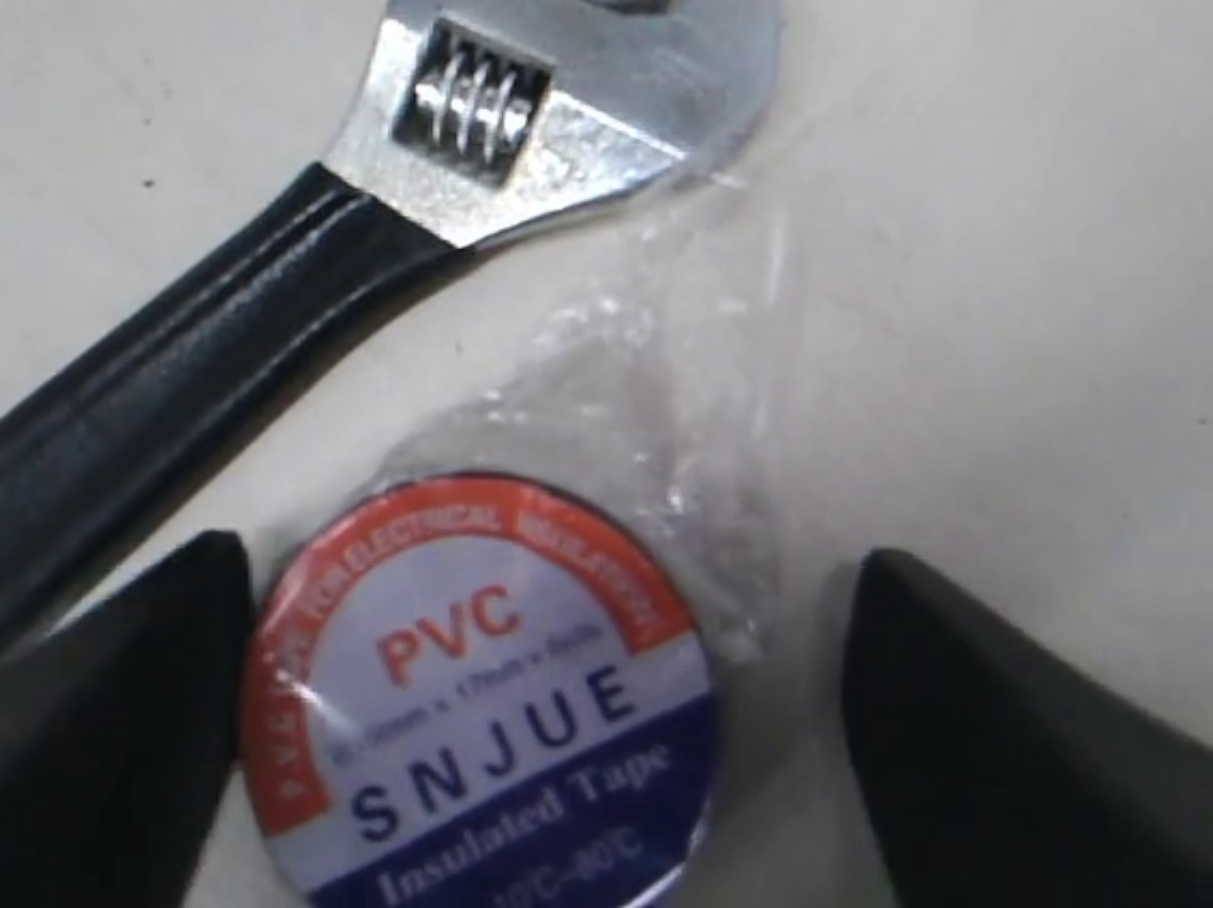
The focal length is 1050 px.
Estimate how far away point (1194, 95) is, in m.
0.13
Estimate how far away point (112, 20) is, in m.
0.14
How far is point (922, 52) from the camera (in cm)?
13.6
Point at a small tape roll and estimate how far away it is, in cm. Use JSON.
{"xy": [481, 703], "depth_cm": 10.8}
